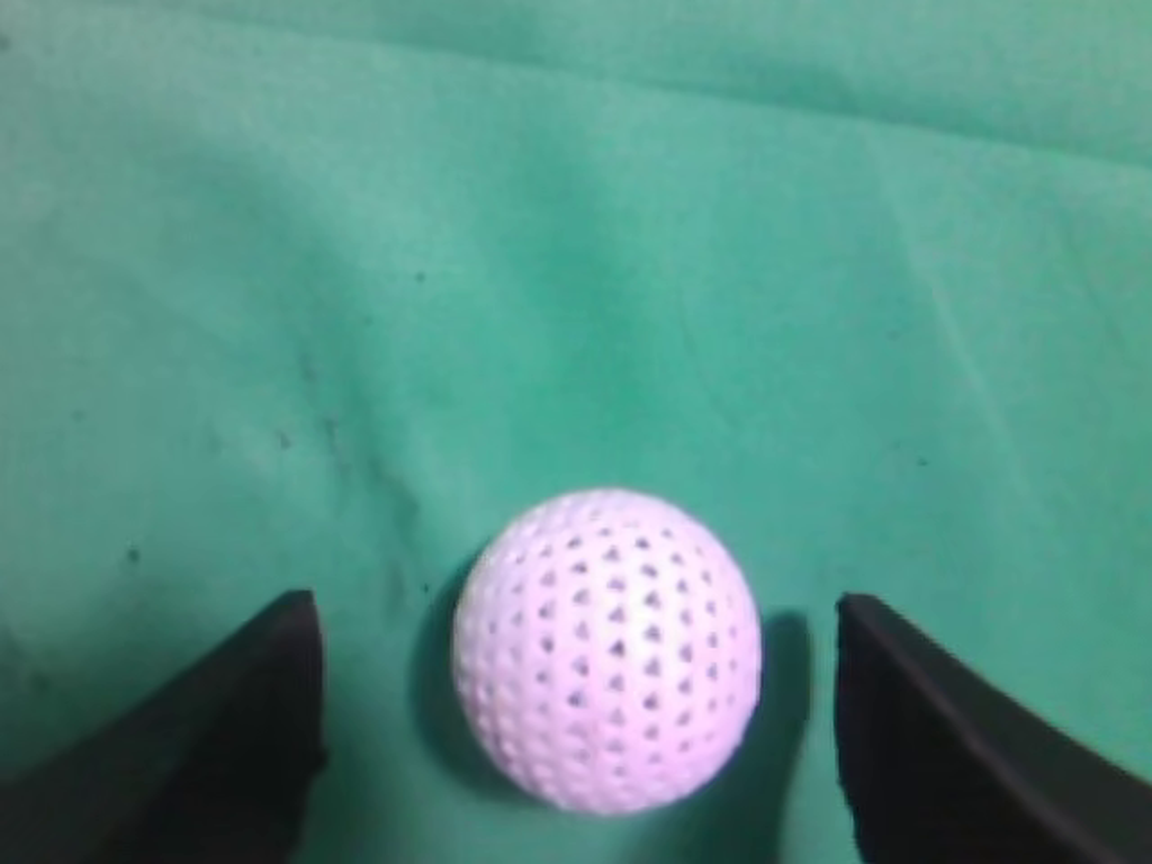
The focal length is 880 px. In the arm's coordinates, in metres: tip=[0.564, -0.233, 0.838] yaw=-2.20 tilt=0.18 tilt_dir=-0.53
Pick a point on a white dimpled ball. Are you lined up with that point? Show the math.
White dimpled ball: pixel (607, 650)
Where the gripper would land: (571, 584)
Error right in the image ≈ 0.004 m
Error up in the image ≈ 0.002 m
Image right, in the arm's axes = (cos(yaw), sin(yaw)) = (cos(-2.20), sin(-2.20)) = (-0.589, -0.808)
Image up, in the arm's axes = (-sin(yaw), cos(yaw)) = (0.808, -0.589)
Move = error right × image right + error up × image up = 0.004 × (-0.589, -0.808) + 0.002 × (0.808, -0.589) = (-0.001, -0.004) m
New position = tip + move = (0.564, -0.233) + (-0.001, -0.004) = (0.563, -0.237) m
Distance to move = √((-0.001)² + (-0.004)²) = 0.004 m
Lined up (within 0.02 m)? 0.004 < 0.02, so yes
